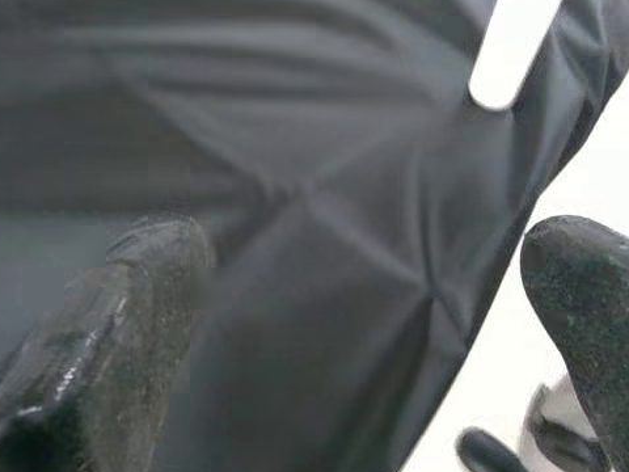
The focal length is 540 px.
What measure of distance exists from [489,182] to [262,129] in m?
0.108

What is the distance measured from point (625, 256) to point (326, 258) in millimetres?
146

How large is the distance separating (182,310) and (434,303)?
5.84 inches

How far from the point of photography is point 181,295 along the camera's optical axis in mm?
89

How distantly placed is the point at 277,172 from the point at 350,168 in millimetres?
33

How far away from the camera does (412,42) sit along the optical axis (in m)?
0.280

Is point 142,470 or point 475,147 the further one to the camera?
point 475,147

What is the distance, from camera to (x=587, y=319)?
0.082m

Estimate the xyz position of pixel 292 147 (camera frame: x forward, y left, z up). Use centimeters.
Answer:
(24.1, 1.0, 4.1)

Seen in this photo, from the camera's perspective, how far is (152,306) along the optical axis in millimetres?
75

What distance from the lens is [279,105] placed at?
25.2 cm

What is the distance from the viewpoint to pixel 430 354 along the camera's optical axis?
217mm

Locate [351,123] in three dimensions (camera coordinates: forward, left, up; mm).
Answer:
(251, -18, 54)

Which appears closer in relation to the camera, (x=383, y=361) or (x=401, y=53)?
(x=383, y=361)

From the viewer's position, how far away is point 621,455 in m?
0.074

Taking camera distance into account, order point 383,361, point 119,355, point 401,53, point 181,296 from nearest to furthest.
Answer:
1. point 119,355
2. point 181,296
3. point 383,361
4. point 401,53

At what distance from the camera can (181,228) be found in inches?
3.73

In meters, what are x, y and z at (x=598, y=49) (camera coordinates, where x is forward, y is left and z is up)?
(0.312, -0.173, 0.114)

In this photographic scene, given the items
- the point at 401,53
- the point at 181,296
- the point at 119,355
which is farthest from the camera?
the point at 401,53

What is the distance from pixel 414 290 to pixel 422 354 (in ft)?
0.084

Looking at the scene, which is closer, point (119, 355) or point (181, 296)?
point (119, 355)

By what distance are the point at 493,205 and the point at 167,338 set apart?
0.634 ft

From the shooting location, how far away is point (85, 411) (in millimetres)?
59
